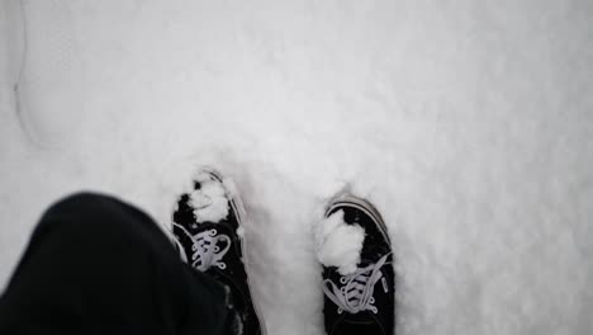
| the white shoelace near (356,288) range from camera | 614 millimeters |
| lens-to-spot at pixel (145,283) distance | 360 millimeters |
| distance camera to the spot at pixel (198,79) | 660 millimeters |
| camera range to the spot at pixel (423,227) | 617 millimeters |
